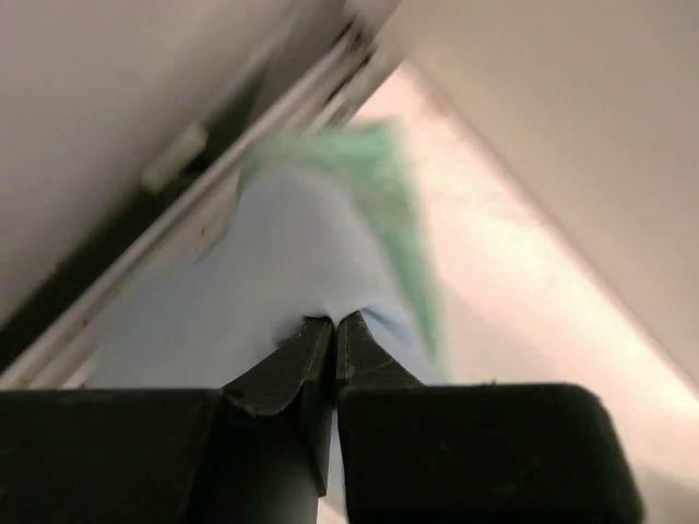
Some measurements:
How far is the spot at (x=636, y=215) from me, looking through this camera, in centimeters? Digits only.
42.2
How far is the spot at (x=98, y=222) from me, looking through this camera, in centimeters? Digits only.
36.3
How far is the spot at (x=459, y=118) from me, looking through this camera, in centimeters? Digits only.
46.1
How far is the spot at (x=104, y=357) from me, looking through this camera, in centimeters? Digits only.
32.4
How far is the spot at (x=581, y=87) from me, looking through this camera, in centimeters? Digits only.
35.8
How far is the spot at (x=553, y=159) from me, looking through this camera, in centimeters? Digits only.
43.3
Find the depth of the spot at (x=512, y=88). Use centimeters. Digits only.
39.8
